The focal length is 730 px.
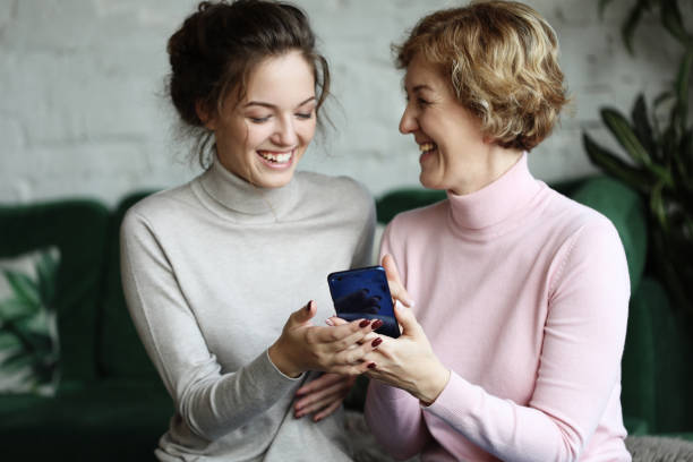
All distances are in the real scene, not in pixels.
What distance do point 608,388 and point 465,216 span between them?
0.36m

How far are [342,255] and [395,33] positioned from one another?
1.29m

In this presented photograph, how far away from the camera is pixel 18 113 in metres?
2.70

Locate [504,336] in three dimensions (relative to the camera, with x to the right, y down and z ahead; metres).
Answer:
(0.26, 0.17, 1.19)

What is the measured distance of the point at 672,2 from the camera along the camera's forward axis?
2.14 m

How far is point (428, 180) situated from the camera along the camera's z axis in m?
1.26

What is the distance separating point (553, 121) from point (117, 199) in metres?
1.90

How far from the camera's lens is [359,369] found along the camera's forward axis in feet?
3.52

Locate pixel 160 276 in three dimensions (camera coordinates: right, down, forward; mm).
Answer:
(-336, 83, 1318)

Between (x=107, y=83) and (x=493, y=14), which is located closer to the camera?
(x=493, y=14)

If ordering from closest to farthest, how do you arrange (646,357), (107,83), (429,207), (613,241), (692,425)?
1. (613,241)
2. (429,207)
3. (646,357)
4. (692,425)
5. (107,83)

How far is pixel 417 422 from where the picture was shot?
1.28 m

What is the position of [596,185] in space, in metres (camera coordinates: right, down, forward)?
(0.67, -0.12, 1.97)

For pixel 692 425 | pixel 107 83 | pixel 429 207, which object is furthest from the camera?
pixel 107 83

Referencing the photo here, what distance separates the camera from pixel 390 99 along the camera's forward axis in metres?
2.49

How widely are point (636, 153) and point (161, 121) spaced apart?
160cm

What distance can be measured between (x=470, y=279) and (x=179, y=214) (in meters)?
0.54

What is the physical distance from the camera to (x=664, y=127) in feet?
7.70

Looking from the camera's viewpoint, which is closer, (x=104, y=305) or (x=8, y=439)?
(x=8, y=439)

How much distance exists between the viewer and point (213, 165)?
1394 millimetres

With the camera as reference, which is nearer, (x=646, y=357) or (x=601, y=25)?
(x=646, y=357)

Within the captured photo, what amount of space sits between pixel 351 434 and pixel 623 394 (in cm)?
66

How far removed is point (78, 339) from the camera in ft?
7.81
